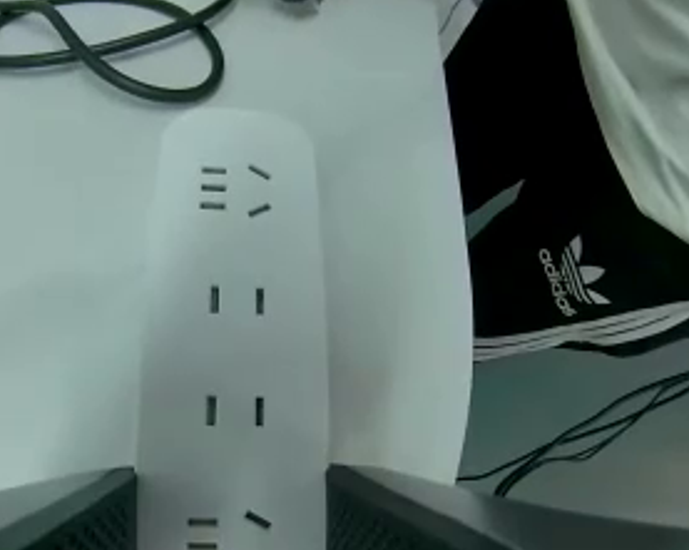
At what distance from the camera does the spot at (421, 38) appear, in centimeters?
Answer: approximately 22.1 centimeters
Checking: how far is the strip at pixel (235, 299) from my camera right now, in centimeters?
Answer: approximately 10.0 centimeters
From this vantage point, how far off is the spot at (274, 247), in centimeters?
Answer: approximately 10.8 centimeters
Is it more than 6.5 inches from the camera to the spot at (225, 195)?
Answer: no
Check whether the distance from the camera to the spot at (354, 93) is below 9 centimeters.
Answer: no
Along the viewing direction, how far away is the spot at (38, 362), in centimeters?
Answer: approximately 9.7 centimeters
